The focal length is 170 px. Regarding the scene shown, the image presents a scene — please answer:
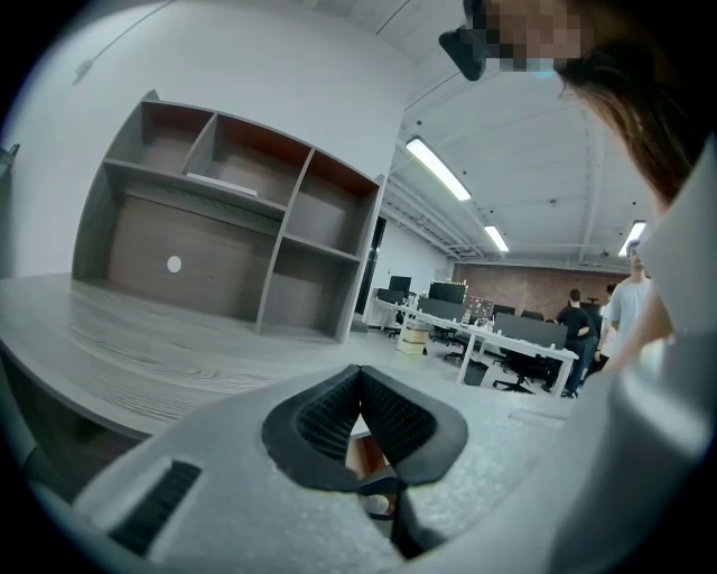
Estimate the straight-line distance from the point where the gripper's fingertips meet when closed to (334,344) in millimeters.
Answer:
414

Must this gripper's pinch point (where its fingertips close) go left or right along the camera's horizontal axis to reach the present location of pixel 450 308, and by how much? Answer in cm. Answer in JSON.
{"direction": "right", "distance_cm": 130.4}

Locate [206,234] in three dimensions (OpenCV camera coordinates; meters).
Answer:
(-0.458, -0.146, 0.393)

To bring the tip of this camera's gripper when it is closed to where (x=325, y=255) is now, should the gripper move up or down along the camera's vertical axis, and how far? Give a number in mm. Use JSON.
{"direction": "up", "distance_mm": 149}

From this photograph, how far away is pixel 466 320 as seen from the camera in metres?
2.081

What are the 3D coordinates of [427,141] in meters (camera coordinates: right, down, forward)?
(0.877, -1.844, 1.730)

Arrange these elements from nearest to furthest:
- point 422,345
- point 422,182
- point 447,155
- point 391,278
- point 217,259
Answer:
point 217,259
point 447,155
point 422,182
point 422,345
point 391,278

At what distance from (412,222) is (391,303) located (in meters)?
2.161

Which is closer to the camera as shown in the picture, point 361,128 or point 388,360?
point 361,128

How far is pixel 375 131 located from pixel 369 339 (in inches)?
128.29

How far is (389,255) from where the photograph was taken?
4.185 meters

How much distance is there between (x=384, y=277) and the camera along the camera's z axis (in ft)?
13.753

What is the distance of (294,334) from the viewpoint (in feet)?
1.578

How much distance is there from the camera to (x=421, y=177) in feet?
8.014

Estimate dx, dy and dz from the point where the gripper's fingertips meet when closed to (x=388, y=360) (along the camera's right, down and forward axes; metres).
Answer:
(0.422, 1.117, 2.304)

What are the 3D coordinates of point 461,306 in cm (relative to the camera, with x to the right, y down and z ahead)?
(140.0, 32.1, 212.7)

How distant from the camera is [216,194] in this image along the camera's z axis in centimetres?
33.7

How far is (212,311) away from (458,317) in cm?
252.1

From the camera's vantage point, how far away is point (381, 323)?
4.297m

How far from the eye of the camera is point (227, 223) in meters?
0.422

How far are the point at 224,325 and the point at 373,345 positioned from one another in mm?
2822

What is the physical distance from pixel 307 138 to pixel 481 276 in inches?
227.83

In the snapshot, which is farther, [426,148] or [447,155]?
[447,155]

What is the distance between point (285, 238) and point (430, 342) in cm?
453.3

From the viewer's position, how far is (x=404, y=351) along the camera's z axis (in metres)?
2.869

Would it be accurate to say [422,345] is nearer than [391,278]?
Yes

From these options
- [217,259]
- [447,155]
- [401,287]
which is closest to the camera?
[217,259]
